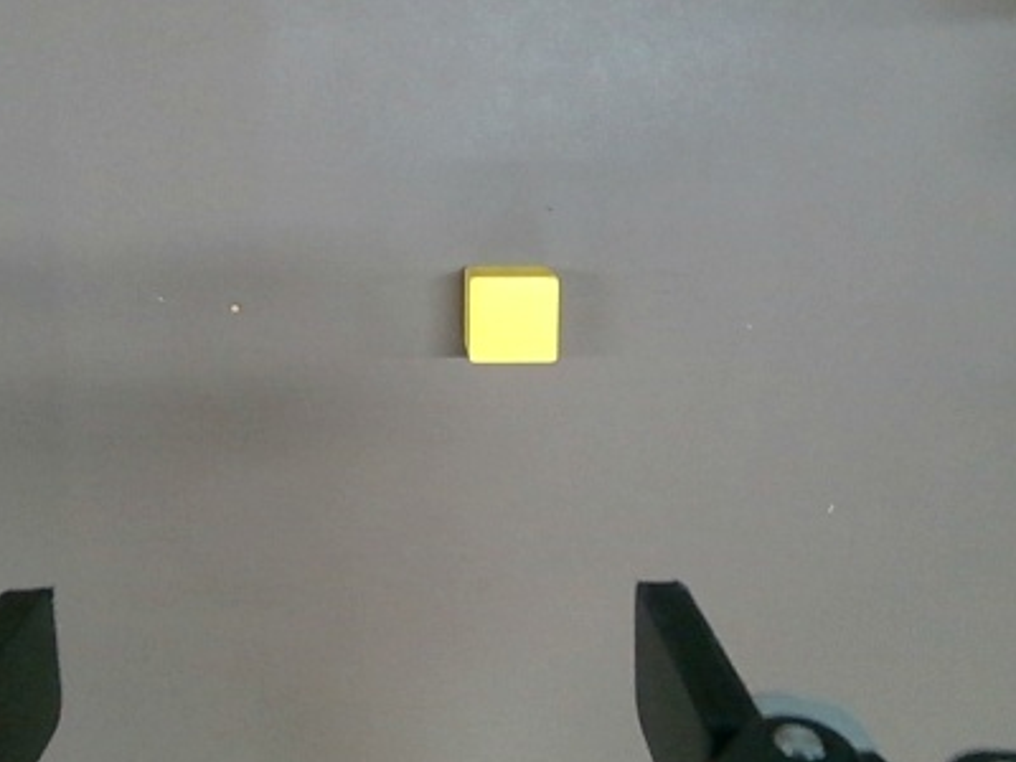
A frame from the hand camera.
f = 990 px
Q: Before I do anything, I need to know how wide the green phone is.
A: I can't answer that: there isn't a green phone in the photo.
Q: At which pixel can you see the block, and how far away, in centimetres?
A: x=514, y=316, 55.0 centimeters
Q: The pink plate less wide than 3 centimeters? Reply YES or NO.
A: I can't tell, because I don't see any pink plate.
